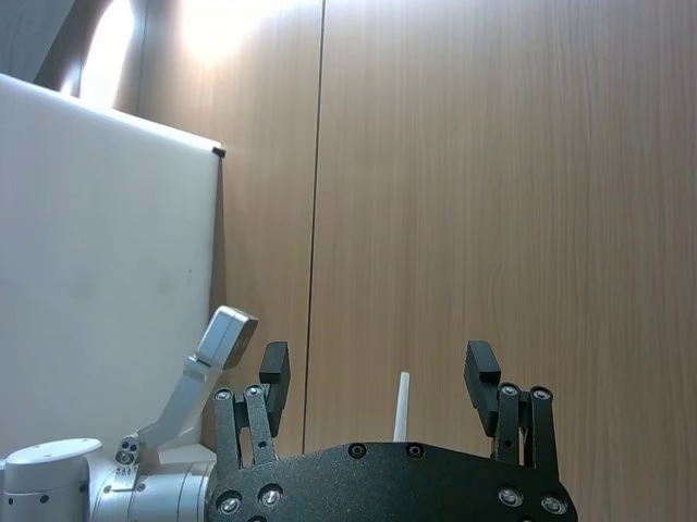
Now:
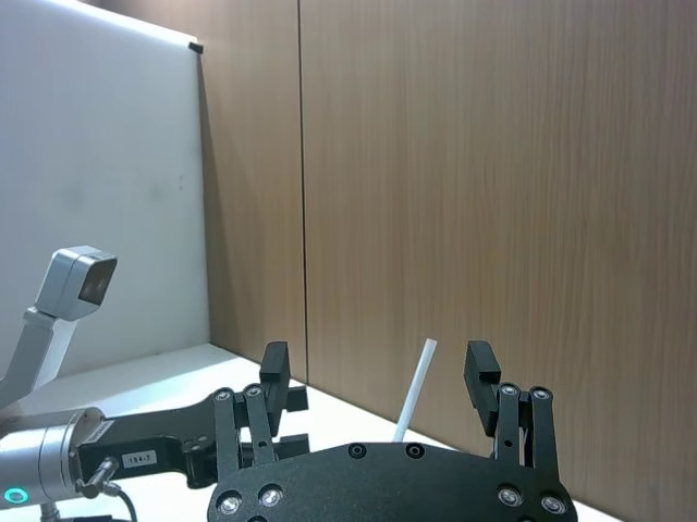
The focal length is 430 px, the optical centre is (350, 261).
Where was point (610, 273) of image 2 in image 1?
[626, 410]
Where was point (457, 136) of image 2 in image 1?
[466, 257]
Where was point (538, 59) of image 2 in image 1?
[543, 193]
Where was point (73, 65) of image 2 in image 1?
[103, 165]
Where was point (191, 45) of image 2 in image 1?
[214, 149]
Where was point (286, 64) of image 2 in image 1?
[303, 175]
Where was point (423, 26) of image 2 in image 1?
[433, 154]
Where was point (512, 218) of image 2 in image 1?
[522, 342]
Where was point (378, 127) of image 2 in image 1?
[388, 241]
